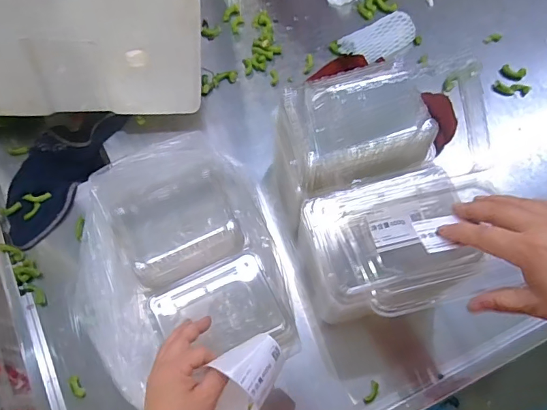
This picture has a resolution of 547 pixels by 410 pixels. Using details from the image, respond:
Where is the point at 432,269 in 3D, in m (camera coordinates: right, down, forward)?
(0.180, 0.074, 0.488)

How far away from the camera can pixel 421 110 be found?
19.27 inches

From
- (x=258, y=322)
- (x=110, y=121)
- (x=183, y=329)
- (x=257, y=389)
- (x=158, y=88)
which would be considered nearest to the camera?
(x=257, y=389)

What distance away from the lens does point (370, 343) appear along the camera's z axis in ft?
2.479

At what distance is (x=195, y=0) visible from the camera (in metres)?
0.491

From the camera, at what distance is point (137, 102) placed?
23.95 inches

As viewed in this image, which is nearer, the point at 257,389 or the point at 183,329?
the point at 257,389

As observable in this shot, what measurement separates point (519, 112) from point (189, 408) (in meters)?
0.668

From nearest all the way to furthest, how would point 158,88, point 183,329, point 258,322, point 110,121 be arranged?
point 183,329
point 258,322
point 158,88
point 110,121

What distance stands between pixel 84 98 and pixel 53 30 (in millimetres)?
107

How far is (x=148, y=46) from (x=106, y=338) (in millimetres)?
370

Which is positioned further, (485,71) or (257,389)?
(485,71)

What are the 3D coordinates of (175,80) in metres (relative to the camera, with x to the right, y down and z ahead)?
(-0.137, -0.169, 0.584)

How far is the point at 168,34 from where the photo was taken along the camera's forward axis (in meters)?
0.525

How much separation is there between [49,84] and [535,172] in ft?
2.356

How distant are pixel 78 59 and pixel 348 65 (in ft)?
1.347

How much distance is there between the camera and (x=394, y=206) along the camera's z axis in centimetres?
46.9

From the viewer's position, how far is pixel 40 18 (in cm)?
49.5

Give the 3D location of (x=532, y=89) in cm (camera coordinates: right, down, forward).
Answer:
(41.6, -18.4, 72.3)

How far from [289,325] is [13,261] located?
0.398m

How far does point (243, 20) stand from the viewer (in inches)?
30.20

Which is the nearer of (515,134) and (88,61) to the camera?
(88,61)

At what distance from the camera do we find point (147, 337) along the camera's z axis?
1.767 feet
